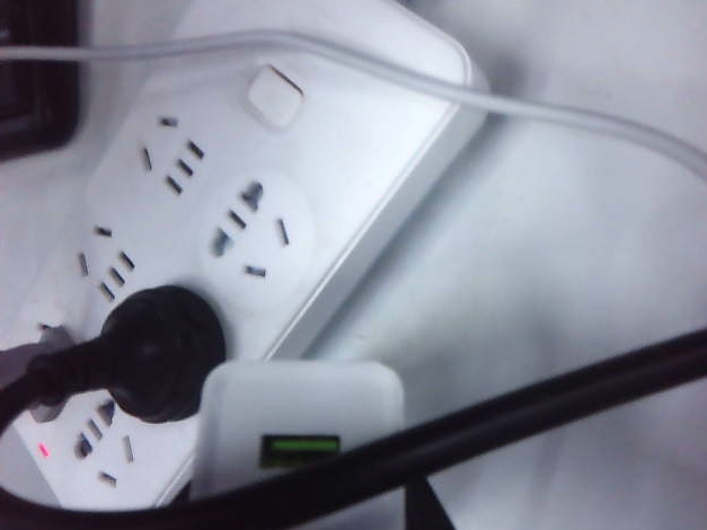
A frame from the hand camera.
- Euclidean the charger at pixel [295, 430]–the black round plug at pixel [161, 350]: 6.6 centimeters.
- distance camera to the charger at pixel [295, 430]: 8.7 centimeters.
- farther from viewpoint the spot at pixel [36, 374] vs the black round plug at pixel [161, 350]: The black round plug at pixel [161, 350].
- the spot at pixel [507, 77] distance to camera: 14.0 centimeters.
